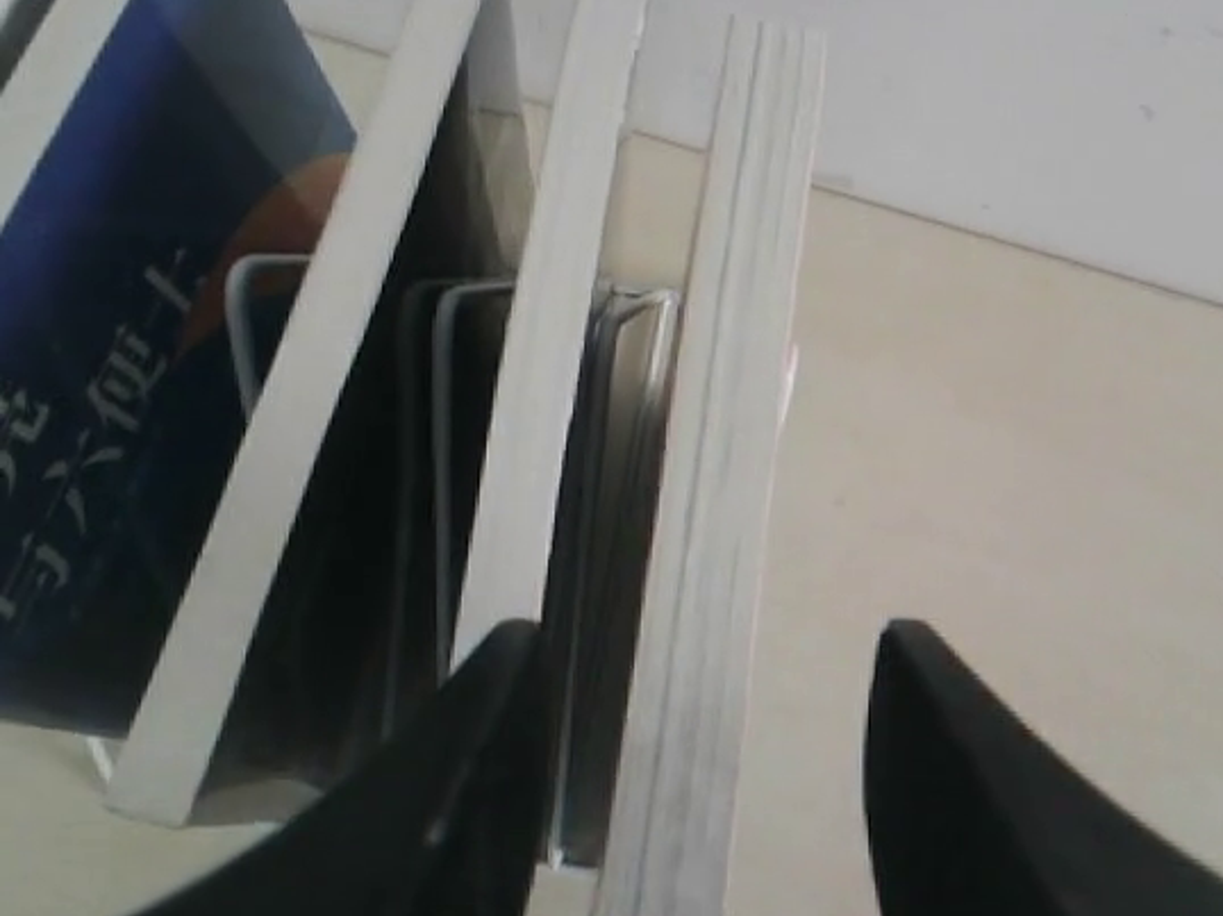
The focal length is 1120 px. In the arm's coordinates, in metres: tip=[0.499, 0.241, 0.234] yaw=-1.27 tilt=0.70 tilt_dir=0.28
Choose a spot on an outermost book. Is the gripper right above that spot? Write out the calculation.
Outermost book: at (728, 473)
Going straight down, the gripper lands at: (711, 717)
Error right in the picture ~ 0.002 m
Error up in the picture ~ 0.033 m
Picture right, in the arm's axes = (cos(yaw), sin(yaw)) = (cos(-1.27), sin(-1.27)) = (0.296, -0.955)
Picture up, in the arm's axes = (-sin(yaw), cos(yaw)) = (0.955, 0.296)
Move = error right * picture right + error up * picture up = 0.002 * (0.296, -0.955) + 0.033 * (0.955, 0.296) = (0.032, 0.008) m
New position = tip + move = (0.499, 0.241) + (0.032, 0.008) = (0.531, 0.249) m
Length of the move = sqrt(0.032**2 + 0.008**2) = 0.033 m
Lined up (within 0.02 m)? 0.033 >= 0.02, so no
